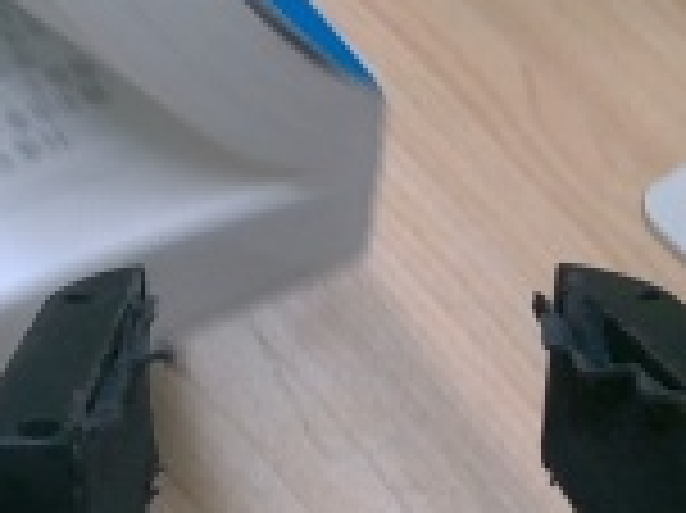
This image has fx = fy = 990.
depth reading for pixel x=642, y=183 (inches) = 9.2
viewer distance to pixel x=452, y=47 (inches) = 9.7
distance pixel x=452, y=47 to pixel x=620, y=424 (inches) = 6.8
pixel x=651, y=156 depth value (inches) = 9.5
